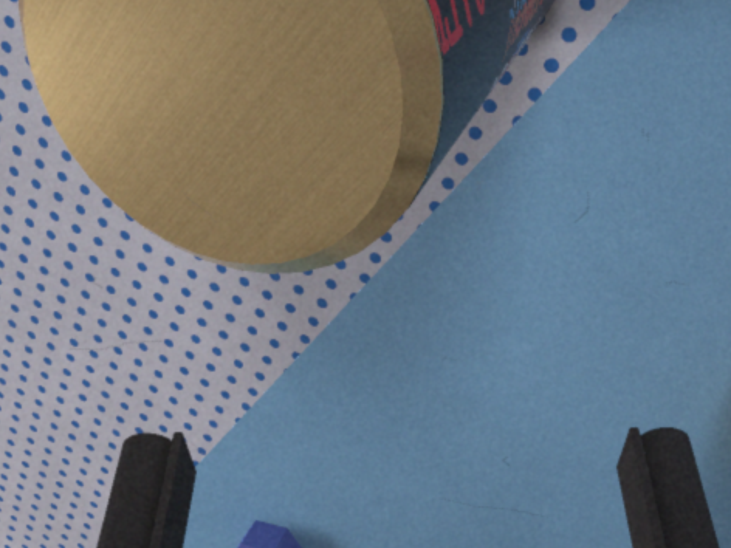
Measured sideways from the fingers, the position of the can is 1.6 centimetres left.
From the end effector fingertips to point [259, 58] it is 5.8 centimetres.
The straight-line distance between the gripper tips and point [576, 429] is 17.3 centimetres.
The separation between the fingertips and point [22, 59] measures 22.3 centimetres.
